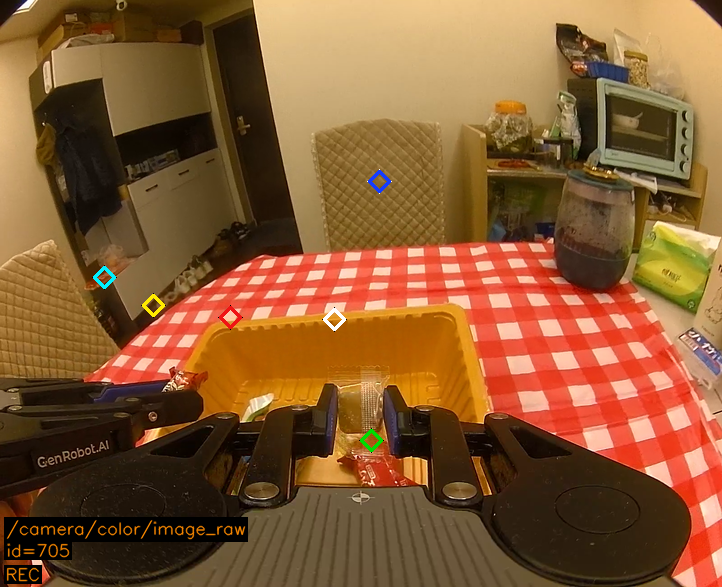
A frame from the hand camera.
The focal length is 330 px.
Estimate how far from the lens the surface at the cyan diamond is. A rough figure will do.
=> 173 cm.
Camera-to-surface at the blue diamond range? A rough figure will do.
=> 107 cm.
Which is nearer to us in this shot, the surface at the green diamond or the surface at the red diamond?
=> The surface at the green diamond.
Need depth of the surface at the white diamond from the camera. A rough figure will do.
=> 33 cm.
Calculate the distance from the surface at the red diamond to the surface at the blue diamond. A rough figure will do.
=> 78 cm.
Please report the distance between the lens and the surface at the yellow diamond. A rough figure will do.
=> 204 cm.
